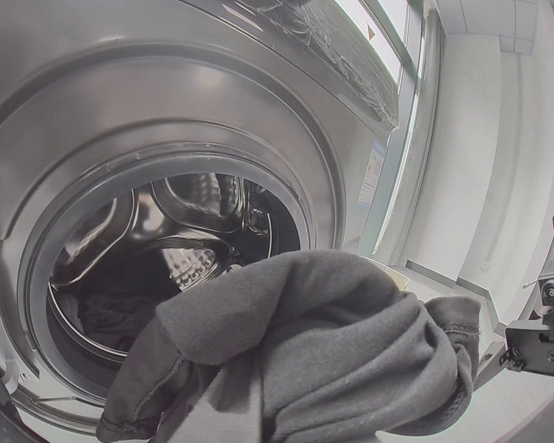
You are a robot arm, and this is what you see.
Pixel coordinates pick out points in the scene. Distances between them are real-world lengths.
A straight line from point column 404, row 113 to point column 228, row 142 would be 217.6 centimeters long.
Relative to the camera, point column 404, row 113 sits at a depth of 170.2 centimeters.
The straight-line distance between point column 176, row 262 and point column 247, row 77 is 43.6 centimeters.
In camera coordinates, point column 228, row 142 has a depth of 16.2 centimeters.
